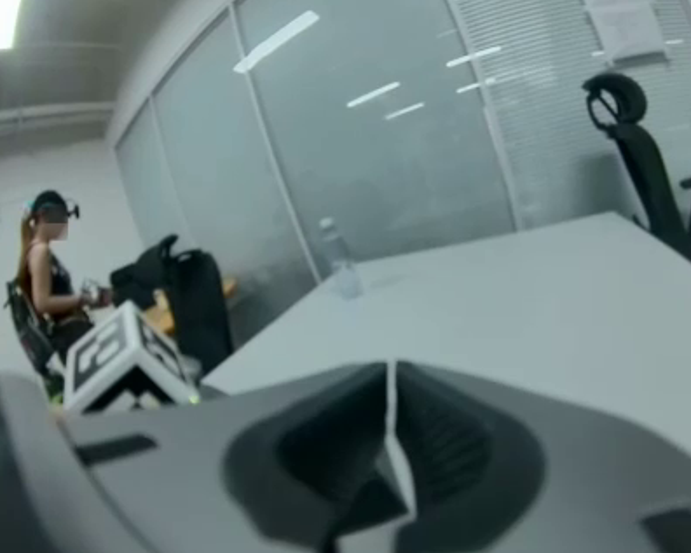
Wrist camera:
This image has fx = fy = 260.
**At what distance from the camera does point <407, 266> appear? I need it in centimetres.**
81.6 cm

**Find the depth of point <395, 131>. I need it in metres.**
0.990 m

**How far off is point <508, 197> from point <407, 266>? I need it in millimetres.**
543 mm

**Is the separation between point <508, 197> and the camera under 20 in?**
No

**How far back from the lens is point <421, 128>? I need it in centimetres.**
93.5 cm

